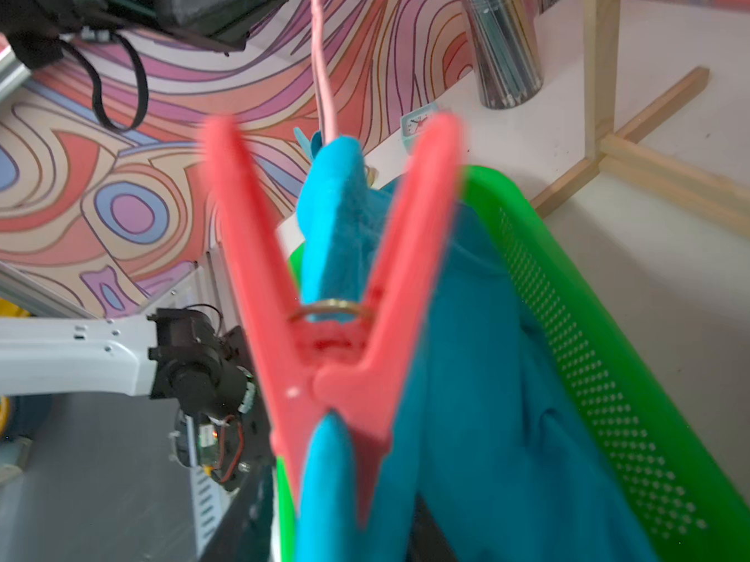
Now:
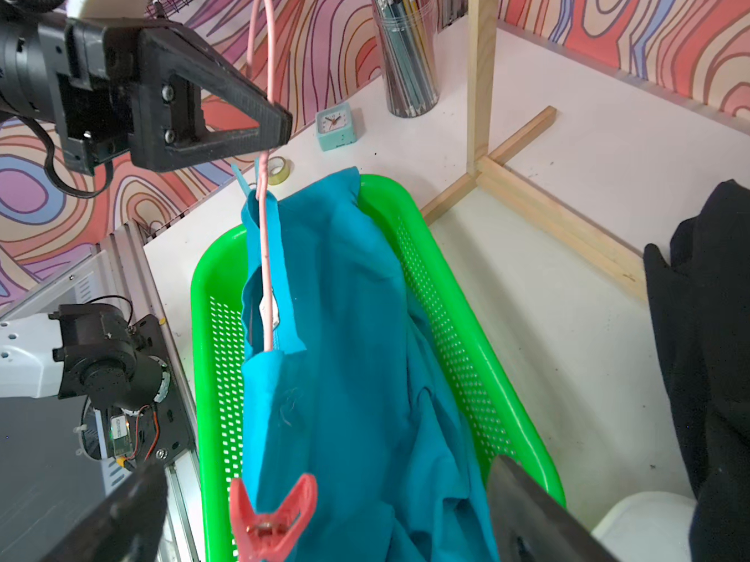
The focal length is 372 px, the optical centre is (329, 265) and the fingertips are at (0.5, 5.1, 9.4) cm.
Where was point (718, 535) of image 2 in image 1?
out of view
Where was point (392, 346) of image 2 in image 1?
[499, 358]
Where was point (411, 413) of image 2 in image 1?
[530, 439]
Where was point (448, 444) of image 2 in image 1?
[588, 487]
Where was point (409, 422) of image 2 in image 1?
[528, 450]
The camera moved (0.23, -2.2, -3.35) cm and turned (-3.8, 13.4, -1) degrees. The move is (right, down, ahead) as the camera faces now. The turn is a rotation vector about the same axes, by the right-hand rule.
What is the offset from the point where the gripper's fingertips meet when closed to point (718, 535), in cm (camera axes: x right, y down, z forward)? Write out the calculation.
Match in image 1: out of view, so can't triangulate
Estimated depth ≈ 19.2 cm
Right of the camera ≈ 20.1 cm
Down from the camera ≈ 13.0 cm
From the fingertips = (right, down, depth) - fingertips = (20.1, 13.0, 19.2) - (0.5, 5.1, 9.4) = (19.6, 7.9, 9.8) cm
Between the fingers? no
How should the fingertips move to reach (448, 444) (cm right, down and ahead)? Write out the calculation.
Match in image 1: (588, 487)
Lens distortion: small
Corrected for the turn = (588, 487) rotated by (3.8, -13.4, 1) degrees = (466, 435)
Disparity in x = 466 - 448 = 18 px
Pixels from centre = 466 - 329 = 137 px
Depth = (focal length × move right - pixels from centre × move ahead) / disparity = (372 × 0.23 - 137 × (-3.35)) / 18 = (85.56 - (-458.95)) / 18 = 544.51 / 18 = 30.3 cm
Right of the camera ≈ 9.7 cm
Down from the camera ≈ 13.7 cm
From the fingertips = (right, down, depth) - fingertips = (9.7, 13.7, 30.3) - (0.5, 5.1, 9.4) = (9.2, 8.6, 20.9) cm
Between the fingers? no
